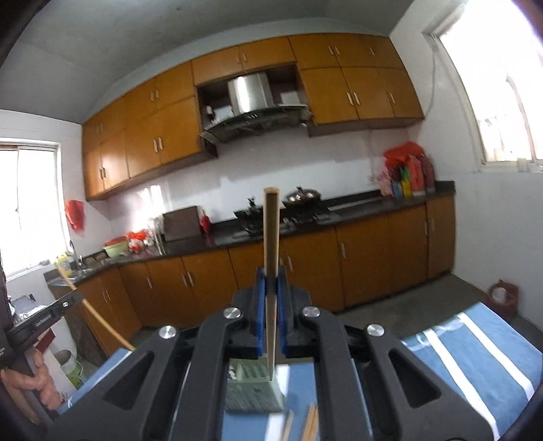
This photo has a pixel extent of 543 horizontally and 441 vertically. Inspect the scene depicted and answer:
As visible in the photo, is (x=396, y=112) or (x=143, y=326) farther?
(x=143, y=326)

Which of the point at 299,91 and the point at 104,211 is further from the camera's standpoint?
the point at 104,211

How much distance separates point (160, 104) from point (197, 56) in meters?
0.585

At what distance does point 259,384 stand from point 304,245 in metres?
1.176

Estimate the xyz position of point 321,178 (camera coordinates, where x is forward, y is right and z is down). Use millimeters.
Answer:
(1896, 484, -401)

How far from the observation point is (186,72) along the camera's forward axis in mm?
1444

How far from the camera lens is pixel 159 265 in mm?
1492

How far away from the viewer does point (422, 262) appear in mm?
1372

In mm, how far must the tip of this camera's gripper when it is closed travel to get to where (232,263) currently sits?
1376

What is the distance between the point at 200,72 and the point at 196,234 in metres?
1.560

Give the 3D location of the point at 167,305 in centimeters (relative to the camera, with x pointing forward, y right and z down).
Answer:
(155.0, -89.9, 73.4)

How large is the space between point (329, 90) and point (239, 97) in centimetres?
75.3

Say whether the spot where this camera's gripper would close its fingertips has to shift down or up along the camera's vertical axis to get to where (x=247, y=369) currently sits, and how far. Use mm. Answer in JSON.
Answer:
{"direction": "down", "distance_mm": 245}

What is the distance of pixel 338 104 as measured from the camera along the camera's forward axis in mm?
1440

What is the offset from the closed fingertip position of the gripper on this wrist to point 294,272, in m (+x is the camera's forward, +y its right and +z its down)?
(1.310, 0.170, 0.327)

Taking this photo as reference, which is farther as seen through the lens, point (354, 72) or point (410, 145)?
point (410, 145)

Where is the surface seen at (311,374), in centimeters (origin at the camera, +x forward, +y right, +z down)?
(38.5, 9.5, 35.8)

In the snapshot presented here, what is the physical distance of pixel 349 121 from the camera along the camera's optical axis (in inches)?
58.01

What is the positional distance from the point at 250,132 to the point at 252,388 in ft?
6.022

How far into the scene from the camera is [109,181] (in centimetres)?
164.1

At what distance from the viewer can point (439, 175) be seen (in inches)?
56.77

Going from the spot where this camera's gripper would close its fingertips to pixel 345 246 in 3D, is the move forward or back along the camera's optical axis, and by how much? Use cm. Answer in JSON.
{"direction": "forward", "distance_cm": 126.4}

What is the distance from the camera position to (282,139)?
6.144ft

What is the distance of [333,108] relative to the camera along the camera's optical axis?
4.753 feet

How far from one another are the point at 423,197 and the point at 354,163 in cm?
75.0
